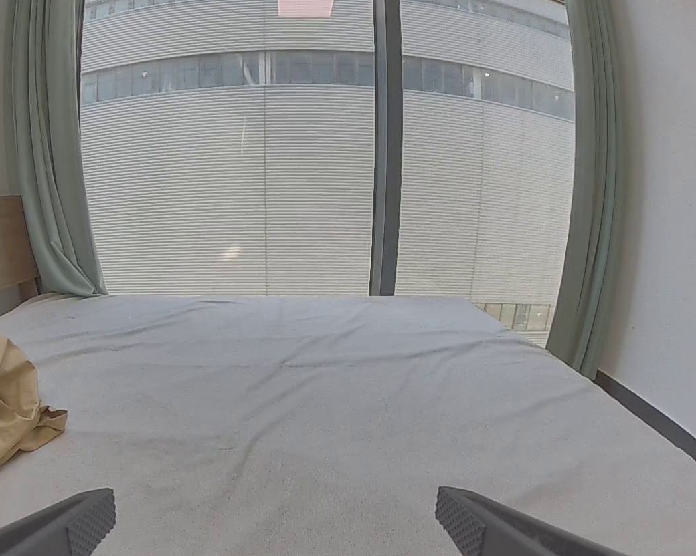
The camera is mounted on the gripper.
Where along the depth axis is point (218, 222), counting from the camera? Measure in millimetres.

roughly 1465 mm

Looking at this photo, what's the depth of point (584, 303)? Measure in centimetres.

roughly 152.5 cm

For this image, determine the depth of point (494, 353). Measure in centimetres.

roughly 94.2 cm

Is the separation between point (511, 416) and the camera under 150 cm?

yes

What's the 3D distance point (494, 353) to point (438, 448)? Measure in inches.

roughly 19.7 in

